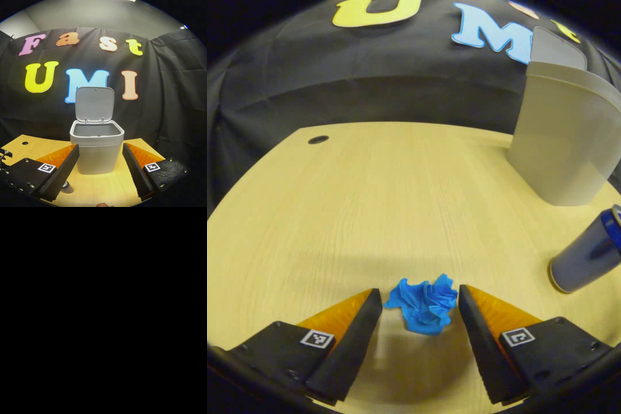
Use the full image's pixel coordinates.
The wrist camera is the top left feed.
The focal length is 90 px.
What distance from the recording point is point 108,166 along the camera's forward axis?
331 millimetres

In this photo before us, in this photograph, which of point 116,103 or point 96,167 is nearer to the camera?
point 96,167

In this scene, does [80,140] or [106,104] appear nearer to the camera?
[80,140]

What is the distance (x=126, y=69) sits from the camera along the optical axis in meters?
0.765

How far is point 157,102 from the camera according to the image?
2.705 ft

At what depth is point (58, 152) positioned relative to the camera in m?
0.102

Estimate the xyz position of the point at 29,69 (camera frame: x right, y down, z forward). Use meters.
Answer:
(-0.610, -0.326, 0.517)

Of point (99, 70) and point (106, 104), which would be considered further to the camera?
point (99, 70)

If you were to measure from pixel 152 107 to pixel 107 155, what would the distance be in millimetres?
725

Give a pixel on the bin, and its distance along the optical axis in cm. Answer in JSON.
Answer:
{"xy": [97, 150], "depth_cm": 29.6}

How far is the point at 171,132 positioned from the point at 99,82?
885 millimetres

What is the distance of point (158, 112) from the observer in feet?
2.724

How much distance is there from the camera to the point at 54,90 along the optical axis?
623 mm

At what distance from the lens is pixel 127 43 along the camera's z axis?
75.5 cm

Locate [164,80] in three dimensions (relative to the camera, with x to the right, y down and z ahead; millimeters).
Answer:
(635, -271, 767)

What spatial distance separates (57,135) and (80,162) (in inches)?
18.24

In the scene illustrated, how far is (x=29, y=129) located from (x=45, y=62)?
666mm

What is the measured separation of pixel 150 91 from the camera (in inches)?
32.15
